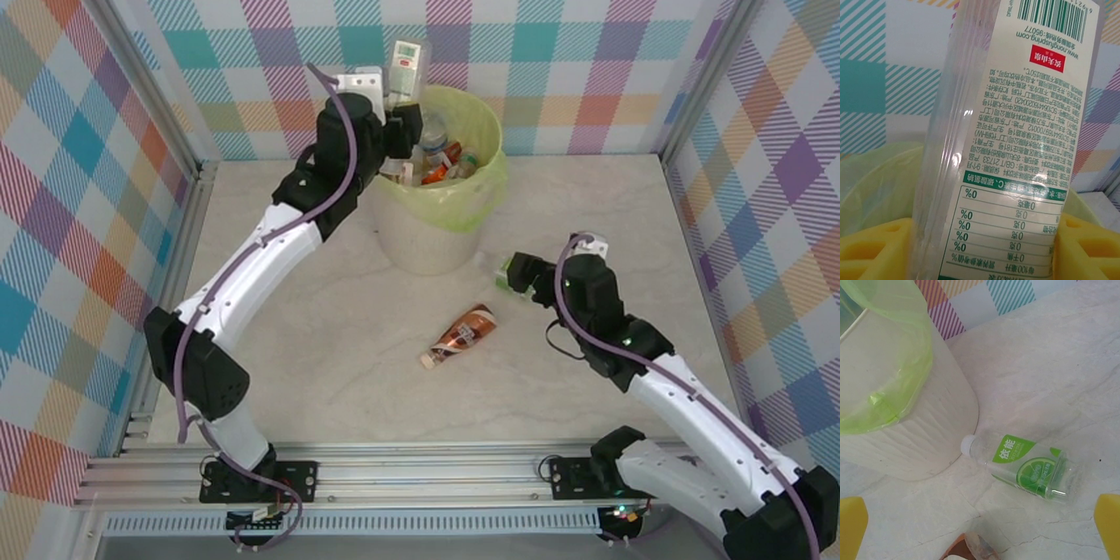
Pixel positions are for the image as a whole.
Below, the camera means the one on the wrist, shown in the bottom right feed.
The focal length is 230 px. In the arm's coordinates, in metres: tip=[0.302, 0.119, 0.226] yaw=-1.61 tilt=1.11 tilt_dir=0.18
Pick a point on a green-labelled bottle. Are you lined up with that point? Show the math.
Green-labelled bottle: pixel (1025, 466)
Where the gripper would land if lowered straight down: (1057, 552)
Offset right in the image ≈ -0.010 m
Offset up in the image ≈ 0.081 m
Image right, in the arm's axes = (cos(yaw), sin(yaw)) = (cos(-1.61), sin(-1.61)) = (-0.039, -0.999)
Image up, in the arm's axes = (-sin(yaw), cos(yaw)) = (0.999, -0.039)
Move = offset right × image right + offset up × image up = -0.010 × (-0.039, -0.999) + 0.081 × (0.999, -0.039) = (0.081, 0.007) m
Target = tip + move = (0.302, 0.119) + (0.081, 0.007) = (0.383, 0.126) m
Length of the move = √(0.081² + 0.007²) = 0.081 m
Lined up (within 0.02 m)? 0.081 ≥ 0.02, so no
